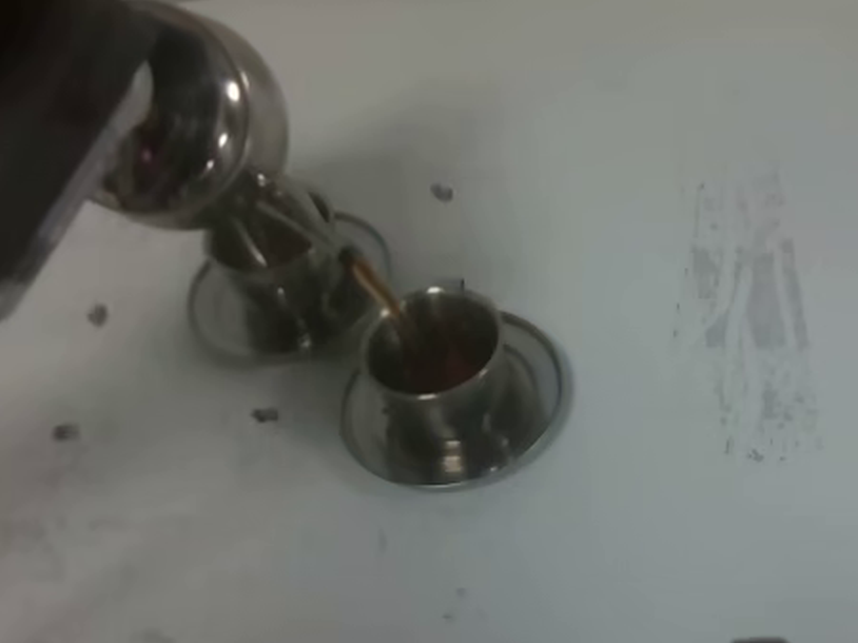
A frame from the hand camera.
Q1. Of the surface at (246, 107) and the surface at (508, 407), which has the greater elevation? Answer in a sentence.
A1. The one that's higher is the surface at (246, 107).

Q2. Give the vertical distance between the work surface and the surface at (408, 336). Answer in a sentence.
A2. Relative to the work surface, the height of the surface at (408, 336) is 3.5 centimeters.

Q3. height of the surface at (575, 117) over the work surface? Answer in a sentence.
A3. Measured up from the work surface, the surface at (575, 117) is at 0.0 centimeters.

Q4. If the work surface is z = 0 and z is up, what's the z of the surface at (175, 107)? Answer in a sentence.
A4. The surface at (175, 107) is 15.1 centimeters above the work surface.

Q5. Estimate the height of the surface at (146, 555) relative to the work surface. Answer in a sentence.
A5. The surface at (146, 555) is 0.0 centimeters above the work surface.

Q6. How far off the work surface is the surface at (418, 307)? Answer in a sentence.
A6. The surface at (418, 307) is 3.9 centimeters above the work surface.

